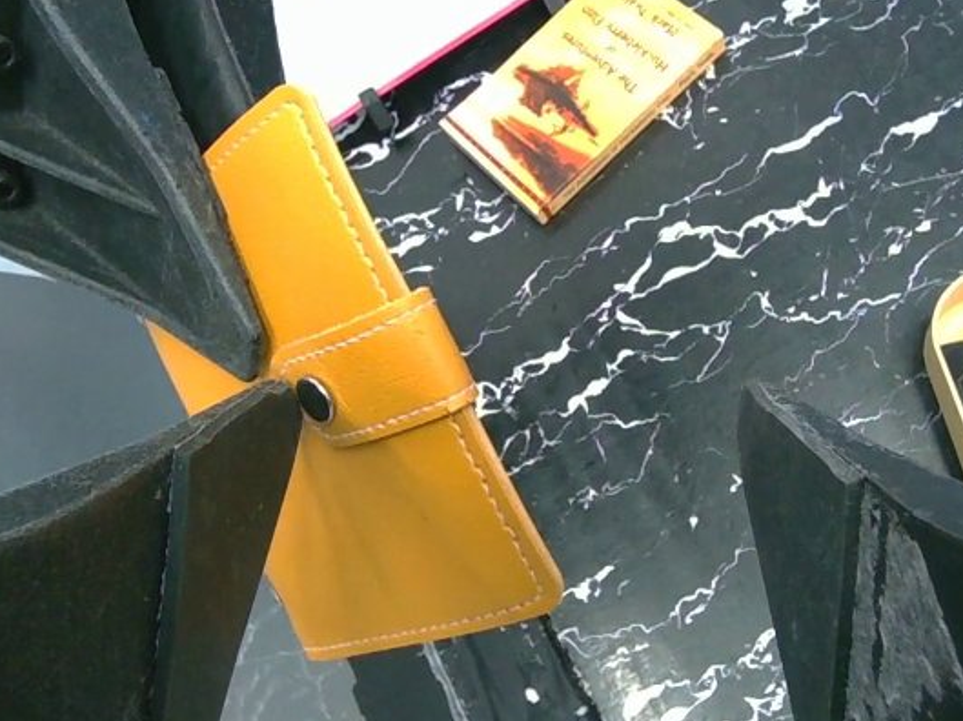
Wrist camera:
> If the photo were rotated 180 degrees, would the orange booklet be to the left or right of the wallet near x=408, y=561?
left
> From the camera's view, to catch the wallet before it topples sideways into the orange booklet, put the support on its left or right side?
right
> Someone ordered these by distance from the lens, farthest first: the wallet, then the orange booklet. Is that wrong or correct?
wrong
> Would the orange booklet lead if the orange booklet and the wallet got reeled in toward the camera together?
no
